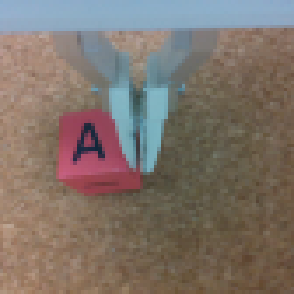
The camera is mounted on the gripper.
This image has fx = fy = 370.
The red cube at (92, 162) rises 5.1 cm from the table.
